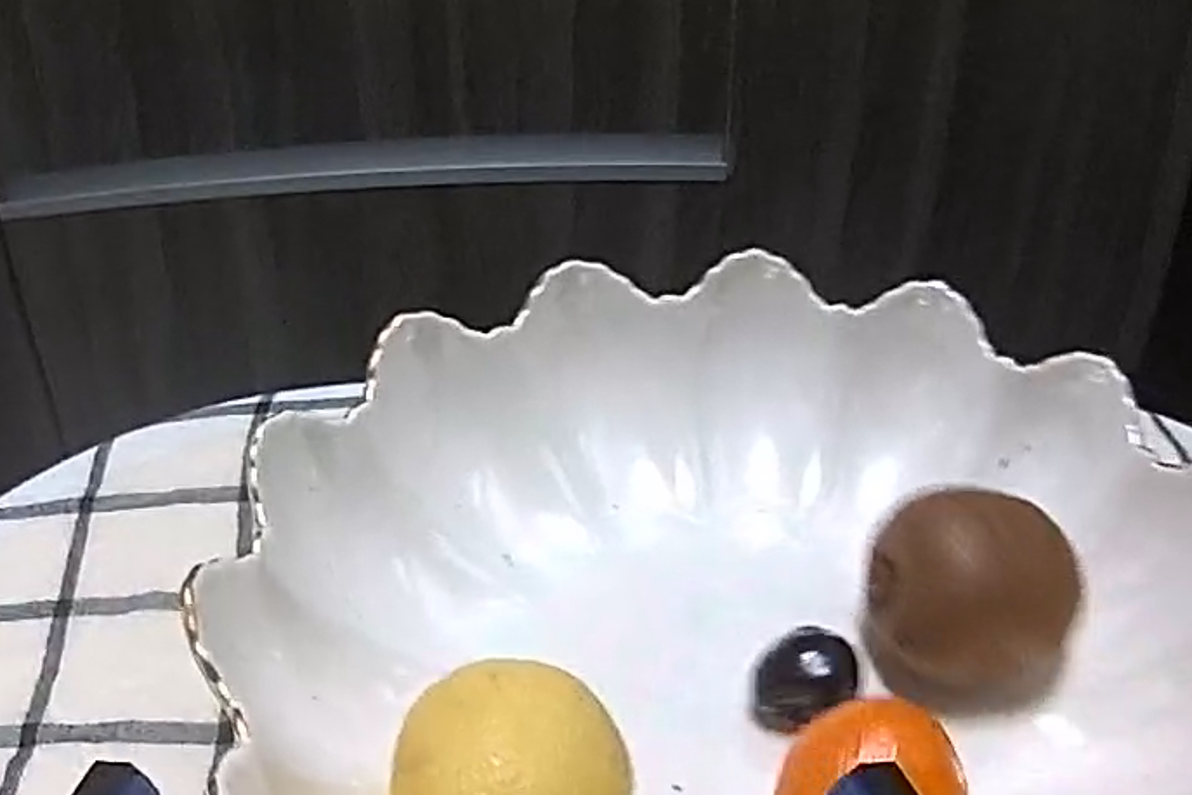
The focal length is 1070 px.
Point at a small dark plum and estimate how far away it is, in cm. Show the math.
Position in the image: (805, 674)
Endpoints: (751, 707), (850, 647)
Size in the image = sqrt((850 - 751)^2 + (707 - 647)^2) = 116 px
Real size ≈ 3.1 cm
Depth = focal length * real size / size in the image = 1070 * 3.1 / 116 = 28.6 cm
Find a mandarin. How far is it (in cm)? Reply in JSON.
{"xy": [870, 731], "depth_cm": 23.3}
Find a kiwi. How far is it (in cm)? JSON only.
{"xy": [970, 599], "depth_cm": 25.8}
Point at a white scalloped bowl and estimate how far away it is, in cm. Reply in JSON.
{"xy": [679, 429], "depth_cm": 35.6}
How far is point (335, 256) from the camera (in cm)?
82.8
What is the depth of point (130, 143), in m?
0.769
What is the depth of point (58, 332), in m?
0.872
